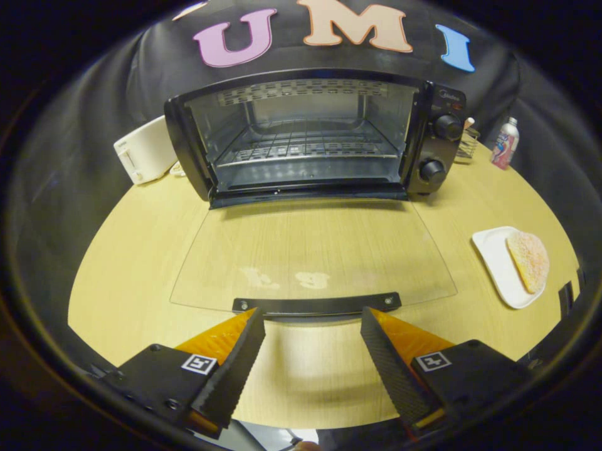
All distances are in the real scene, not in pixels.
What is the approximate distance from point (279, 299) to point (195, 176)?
0.199 metres

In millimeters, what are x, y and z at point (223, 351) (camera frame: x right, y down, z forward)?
(-41, 72, 80)

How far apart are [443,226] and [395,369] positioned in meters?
0.231

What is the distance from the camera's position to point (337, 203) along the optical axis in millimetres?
271

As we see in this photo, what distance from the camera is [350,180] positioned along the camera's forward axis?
248 mm

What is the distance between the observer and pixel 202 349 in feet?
0.258

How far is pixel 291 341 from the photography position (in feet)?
0.520

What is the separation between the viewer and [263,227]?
10.21 inches

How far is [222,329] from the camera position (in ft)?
0.350

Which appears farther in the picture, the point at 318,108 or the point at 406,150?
the point at 318,108

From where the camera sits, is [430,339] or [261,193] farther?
[261,193]

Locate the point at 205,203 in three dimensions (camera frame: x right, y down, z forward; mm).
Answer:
(-158, -43, 312)

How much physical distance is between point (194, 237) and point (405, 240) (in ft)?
0.903

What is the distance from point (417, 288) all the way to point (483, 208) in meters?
0.219

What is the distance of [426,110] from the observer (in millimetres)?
151

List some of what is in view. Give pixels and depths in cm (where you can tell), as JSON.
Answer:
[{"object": "pink bottle", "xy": [505, 143]}, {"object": "white plate", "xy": [497, 260]}, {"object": "white appliance", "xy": [146, 150]}, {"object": "wooden table", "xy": [130, 263]}, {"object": "black toaster oven", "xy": [312, 134], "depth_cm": 37.0}, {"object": "small wire rack", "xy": [466, 143]}]

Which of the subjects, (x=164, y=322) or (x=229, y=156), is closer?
(x=164, y=322)

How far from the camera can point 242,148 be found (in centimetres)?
31.6
